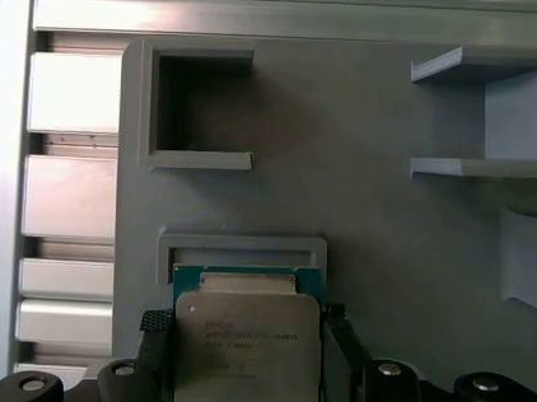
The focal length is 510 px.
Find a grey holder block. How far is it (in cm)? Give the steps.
Location: (527, 88)
Edge pixels: (491, 50), (491, 176)
Size in pixels = 176 - 50 = 126 px
Actual size ≈ 3.7 cm
Depth = focal length × actual size / size in pixels = 510 × 3.7 / 126 = 15.0 cm
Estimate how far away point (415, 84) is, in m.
0.186
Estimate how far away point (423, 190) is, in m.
0.184
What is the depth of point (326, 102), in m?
0.186
